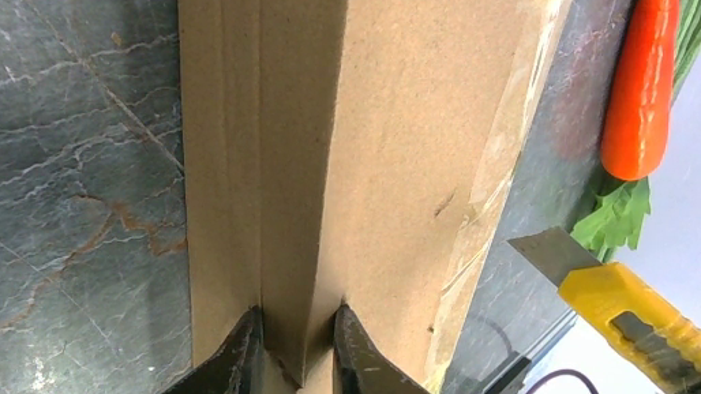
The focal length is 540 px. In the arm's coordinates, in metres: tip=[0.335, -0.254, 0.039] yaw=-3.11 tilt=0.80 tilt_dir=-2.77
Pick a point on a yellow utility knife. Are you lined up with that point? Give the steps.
Yellow utility knife: pixel (619, 306)
Going straight down, the gripper lands at: (221, 269)
Error right in the image ≈ 0.074 m
Error up in the image ≈ -0.002 m
Image right, in the arm's axes = (cos(yaw), sin(yaw)) = (cos(-3.11), sin(-3.11)) = (-1.000, -0.032)
Image up, in the arm's axes = (-sin(yaw), cos(yaw)) = (0.032, -1.000)
Move = error right × image right + error up × image up = 0.074 × (-1.000, -0.032) + (-0.002) × (0.032, -1.000) = (-0.074, 0.000) m
New position = tip + move = (0.335, -0.254) + (-0.074, 0.000) = (0.261, -0.254) m
Length of the move = √((-0.074)² + 0.000²) = 0.074 m
Lined up (within 0.02 m)? 0.074 ≥ 0.02, so no
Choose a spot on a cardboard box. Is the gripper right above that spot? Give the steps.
Cardboard box: pixel (366, 62)
Going straight down, the gripper lands at: (221, 269)
Error right in the image ≈ -0.001 m
Error up in the image ≈ 0.075 m
Image right, in the arm's axes = (cos(yaw), sin(yaw)) = (cos(-3.11), sin(-3.11)) = (-1.000, -0.032)
Image up, in the arm's axes = (-sin(yaw), cos(yaw)) = (0.032, -1.000)
Move = error right × image right + error up × image up = -0.001 × (-1.000, -0.032) + 0.075 × (0.032, -1.000) = (0.003, -0.075) m
New position = tip + move = (0.335, -0.254) + (0.003, -0.075) = (0.338, -0.329) m
Length of the move = √(0.003² + (-0.075)²) = 0.075 m
Lined up (within 0.02 m)? 0.075 ≥ 0.02, so no
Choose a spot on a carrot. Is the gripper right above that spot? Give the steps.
Carrot: pixel (638, 112)
Going straight down, the gripper lands at: (221, 269)
Error right in the image ≈ 0.342 m
Error up in the image ≈ -0.035 m, ignoring height (the point only appears above the landing spot because of the viewpoint)
Image right, in the arm's axes = (cos(yaw), sin(yaw)) = (cos(-3.11), sin(-3.11)) = (-1.000, -0.032)
Image up, in the arm's axes = (-sin(yaw), cos(yaw)) = (0.032, -1.000)
Move = error right × image right + error up × image up = 0.342 × (-1.000, -0.032) + (-0.035) × (0.032, -1.000) = (-0.343, 0.024) m
New position = tip + move = (0.335, -0.254) + (-0.343, 0.024) = (-0.008, -0.230) m
Length of the move = √((-0.343)² + 0.024²) = 0.344 m
Lined up (within 0.02 m)? 0.344 ≥ 0.02, so no
